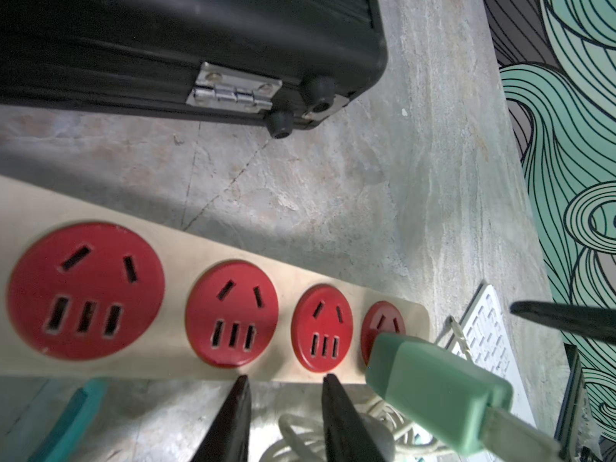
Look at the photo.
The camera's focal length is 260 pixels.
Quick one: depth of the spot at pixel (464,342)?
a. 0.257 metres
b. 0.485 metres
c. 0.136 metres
a.
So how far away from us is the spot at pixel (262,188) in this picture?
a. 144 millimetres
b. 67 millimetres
a.
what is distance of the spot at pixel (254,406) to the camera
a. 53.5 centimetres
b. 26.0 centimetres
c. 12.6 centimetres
c.
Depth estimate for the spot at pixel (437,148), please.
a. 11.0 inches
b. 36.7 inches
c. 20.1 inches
a.
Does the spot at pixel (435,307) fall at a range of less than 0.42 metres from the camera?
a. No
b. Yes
b.
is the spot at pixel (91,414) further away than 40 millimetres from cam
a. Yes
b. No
a.
